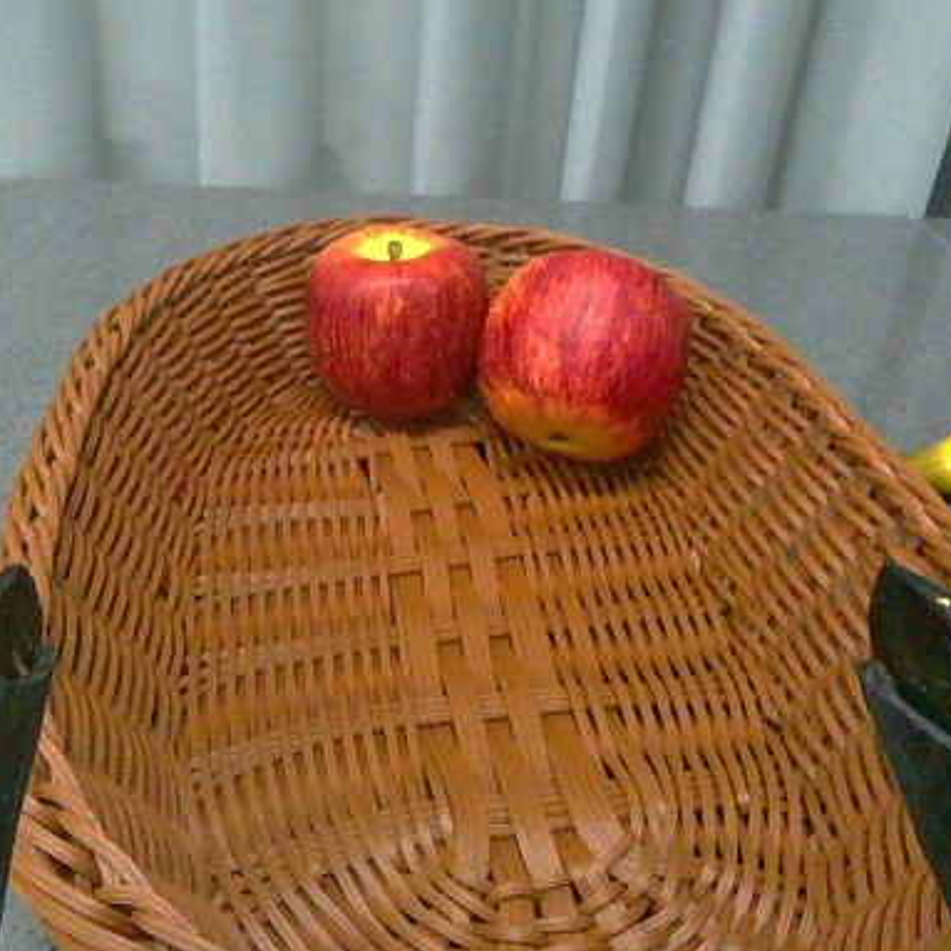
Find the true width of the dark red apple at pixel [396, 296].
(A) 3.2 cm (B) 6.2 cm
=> (B)
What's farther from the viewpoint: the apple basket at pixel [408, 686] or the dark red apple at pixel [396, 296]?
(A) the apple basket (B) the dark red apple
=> (B)
